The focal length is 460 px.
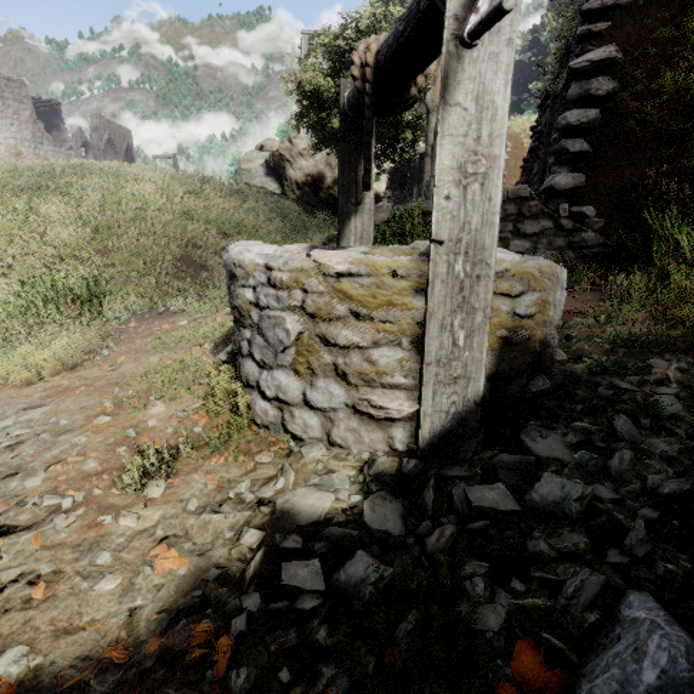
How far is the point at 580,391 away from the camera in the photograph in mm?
2404

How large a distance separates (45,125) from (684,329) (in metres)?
47.1

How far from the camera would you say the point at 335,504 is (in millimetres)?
1849

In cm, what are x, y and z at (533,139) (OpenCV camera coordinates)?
(496, -556, 1249)

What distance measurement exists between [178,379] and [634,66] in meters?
4.93

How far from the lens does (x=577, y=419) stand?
219 centimetres

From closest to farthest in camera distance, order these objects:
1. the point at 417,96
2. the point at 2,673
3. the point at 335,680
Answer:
1. the point at 335,680
2. the point at 2,673
3. the point at 417,96

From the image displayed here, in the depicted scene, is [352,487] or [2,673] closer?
[2,673]

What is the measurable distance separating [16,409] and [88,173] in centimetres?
782

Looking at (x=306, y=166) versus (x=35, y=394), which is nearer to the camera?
(x=35, y=394)

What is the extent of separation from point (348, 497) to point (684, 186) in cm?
422

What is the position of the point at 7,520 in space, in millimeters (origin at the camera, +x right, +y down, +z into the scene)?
(-1578, 804, 2065)

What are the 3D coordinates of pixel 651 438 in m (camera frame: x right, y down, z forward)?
(1.30, 0.39, 2.00)

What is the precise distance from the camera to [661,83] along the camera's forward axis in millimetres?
4284

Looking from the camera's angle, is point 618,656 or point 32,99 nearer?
point 618,656

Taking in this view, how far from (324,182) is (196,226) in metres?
18.4

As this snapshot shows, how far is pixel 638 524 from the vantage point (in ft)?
4.87

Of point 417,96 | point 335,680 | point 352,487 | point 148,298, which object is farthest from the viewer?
point 148,298

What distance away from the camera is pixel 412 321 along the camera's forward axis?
77.9 inches

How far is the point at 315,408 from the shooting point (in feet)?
7.19

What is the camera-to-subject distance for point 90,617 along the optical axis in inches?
58.6

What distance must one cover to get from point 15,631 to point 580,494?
198cm

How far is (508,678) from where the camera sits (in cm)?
117
